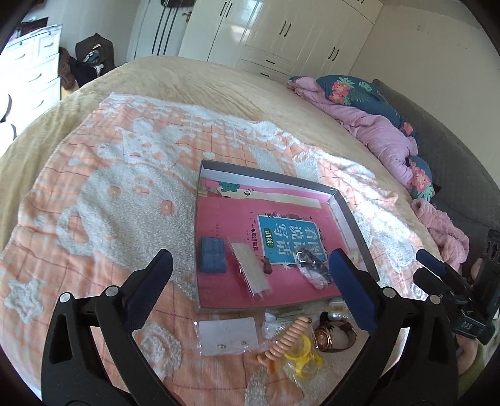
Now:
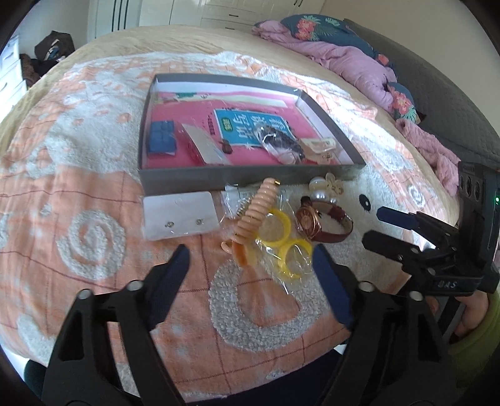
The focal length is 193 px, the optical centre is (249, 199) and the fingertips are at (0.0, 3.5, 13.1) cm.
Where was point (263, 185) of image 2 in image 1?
[297, 322]
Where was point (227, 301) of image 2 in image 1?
[257, 394]
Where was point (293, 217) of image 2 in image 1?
[313, 338]
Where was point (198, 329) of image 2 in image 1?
out of view
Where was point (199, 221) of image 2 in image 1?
[244, 342]
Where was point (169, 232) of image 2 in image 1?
[221, 351]
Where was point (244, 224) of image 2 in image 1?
[278, 348]
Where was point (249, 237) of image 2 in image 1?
[279, 357]
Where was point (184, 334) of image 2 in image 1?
out of view
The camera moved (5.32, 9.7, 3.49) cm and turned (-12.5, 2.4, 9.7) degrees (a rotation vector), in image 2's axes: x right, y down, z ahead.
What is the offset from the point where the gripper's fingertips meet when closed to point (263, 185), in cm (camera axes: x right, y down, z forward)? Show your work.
Match in image 1: (297, 322)
Lens distortion: too large to triangulate
Estimated depth ≈ 16.7 cm
Right of the camera = (x - centre x) * depth / focal length = (263 - 249) * 16.7 / 193 = 1.2 cm
Down from the camera = (y - centre y) * depth / focal length = (185 - 199) * 16.7 / 193 = -1.2 cm
Offset = (right, down, depth) - fingertips = (1.2, -1.2, 16.7) - (0.0, 3.5, 13.1) = (1.2, -4.7, 3.6) cm
Between the fingers? no
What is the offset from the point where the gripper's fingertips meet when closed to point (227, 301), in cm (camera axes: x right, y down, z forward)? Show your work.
Match in image 1: (257, 394)
Lens distortion: too large to triangulate
Estimated depth ≈ 13.6 cm
Right of the camera ≈ -1.7 cm
Down from the camera ≈ 8.1 cm
Offset = (right, down, depth) - fingertips = (-1.7, 8.1, 13.6) - (0.0, 3.5, 13.1) = (-1.7, 4.6, 0.5) cm
Between the fingers? no
